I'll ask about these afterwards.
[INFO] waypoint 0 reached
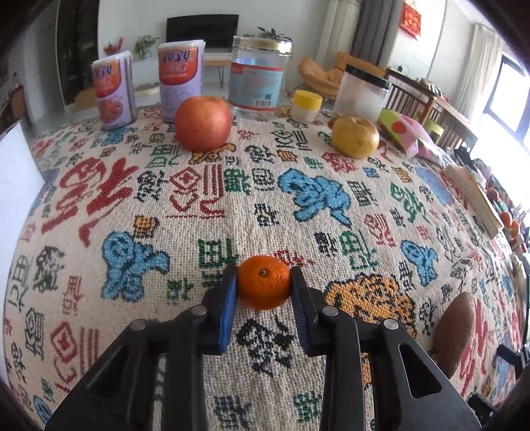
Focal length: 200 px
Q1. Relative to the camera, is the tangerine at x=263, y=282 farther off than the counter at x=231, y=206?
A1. no

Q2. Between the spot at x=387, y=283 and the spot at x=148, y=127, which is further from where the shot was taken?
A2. Probably the spot at x=148, y=127.

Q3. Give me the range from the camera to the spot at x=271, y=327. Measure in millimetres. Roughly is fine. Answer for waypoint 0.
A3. Close to 110 millimeters.

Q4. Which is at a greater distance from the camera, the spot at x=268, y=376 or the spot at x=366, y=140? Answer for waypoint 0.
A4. I'd go with the spot at x=366, y=140.

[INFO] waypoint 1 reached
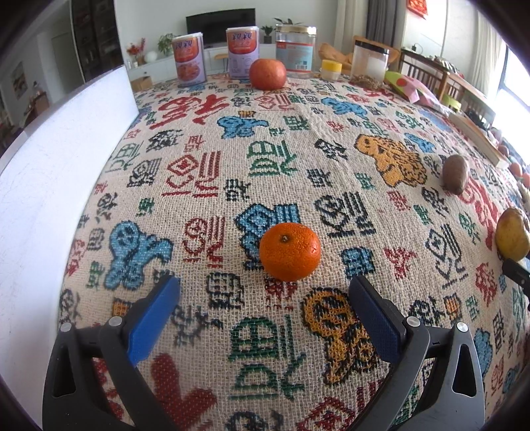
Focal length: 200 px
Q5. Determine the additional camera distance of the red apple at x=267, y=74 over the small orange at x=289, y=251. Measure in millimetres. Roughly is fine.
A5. Something like 174 millimeters.

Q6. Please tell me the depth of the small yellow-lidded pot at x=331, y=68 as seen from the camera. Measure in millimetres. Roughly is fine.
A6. That's 338 millimeters.

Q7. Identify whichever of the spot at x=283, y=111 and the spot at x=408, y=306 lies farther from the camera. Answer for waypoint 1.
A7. I think the spot at x=283, y=111.

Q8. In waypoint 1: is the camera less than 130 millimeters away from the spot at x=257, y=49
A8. no

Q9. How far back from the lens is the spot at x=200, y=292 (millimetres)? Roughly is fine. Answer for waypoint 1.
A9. Depth: 108 millimeters.

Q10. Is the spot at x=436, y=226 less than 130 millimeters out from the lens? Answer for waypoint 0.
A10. no

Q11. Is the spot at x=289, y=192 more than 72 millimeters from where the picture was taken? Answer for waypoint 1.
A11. yes

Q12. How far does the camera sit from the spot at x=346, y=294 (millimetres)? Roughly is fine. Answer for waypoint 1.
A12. Maybe 106 millimeters.

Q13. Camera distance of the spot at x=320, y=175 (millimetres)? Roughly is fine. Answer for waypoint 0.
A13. Around 210 millimeters.

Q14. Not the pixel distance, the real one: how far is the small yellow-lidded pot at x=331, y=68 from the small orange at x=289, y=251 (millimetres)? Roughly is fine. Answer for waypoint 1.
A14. Roughly 439 millimeters.

